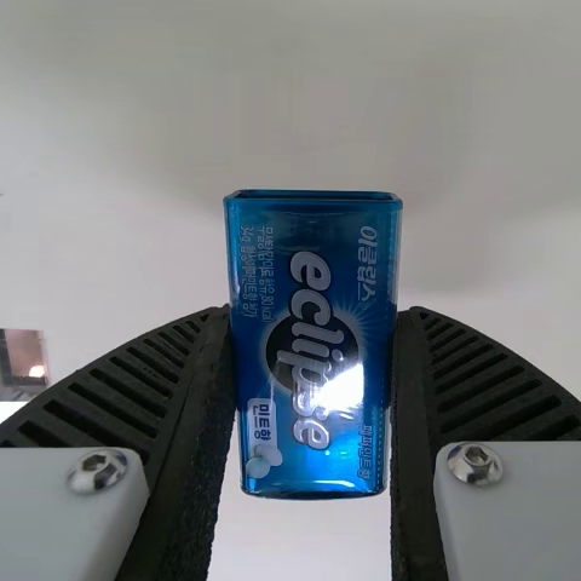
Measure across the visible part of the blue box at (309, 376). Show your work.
Real size ≈ 7.2 cm
Endpoints: (307, 498), (313, 192)
Size in the image = sqrt((313 - 307)^2 + (498 - 192)^2) = 306 px
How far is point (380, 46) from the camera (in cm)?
17.0
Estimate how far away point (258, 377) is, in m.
0.11
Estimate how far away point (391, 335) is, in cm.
10.8
